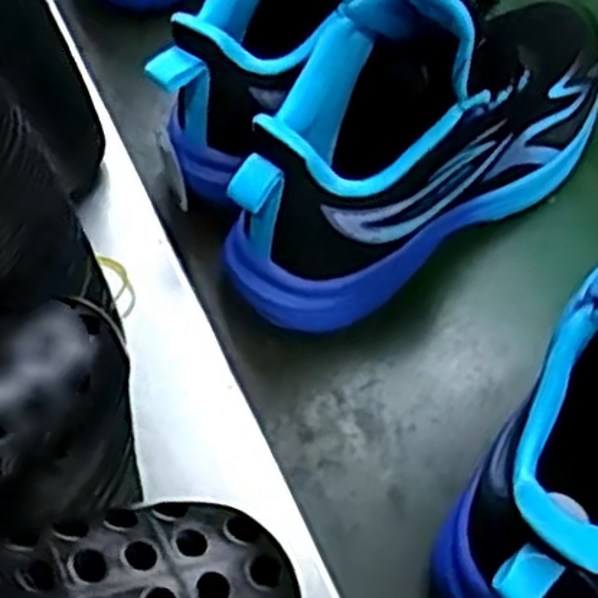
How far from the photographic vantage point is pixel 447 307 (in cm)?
52.2

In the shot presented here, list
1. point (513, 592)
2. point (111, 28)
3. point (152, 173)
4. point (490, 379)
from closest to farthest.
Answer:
point (513, 592), point (490, 379), point (152, 173), point (111, 28)

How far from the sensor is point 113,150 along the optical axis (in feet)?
1.766

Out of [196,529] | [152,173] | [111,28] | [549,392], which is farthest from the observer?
[111,28]

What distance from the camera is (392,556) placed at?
1.443 feet

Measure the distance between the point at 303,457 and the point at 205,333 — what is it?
0.080 m

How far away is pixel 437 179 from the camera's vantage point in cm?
46.6

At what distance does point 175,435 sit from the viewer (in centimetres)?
44.7

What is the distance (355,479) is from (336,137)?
0.178 metres

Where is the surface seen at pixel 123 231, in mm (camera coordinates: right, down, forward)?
(-93, -36, 513)

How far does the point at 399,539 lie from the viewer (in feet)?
1.456

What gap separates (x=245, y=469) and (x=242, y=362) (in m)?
0.067

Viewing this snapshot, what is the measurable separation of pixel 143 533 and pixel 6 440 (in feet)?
0.164

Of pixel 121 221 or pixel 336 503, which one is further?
pixel 121 221

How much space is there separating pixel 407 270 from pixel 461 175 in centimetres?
5.7

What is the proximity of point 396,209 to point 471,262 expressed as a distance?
0.099 meters

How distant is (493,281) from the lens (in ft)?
1.747

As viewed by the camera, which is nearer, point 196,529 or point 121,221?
point 196,529

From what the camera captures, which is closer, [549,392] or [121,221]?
[549,392]

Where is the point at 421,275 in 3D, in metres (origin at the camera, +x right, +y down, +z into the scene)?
(0.067, -0.013, 0.534)

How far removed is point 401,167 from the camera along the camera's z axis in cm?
44.3

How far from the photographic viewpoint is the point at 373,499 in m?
0.453

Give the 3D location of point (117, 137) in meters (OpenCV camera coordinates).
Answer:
(-0.102, -0.090, 0.543)
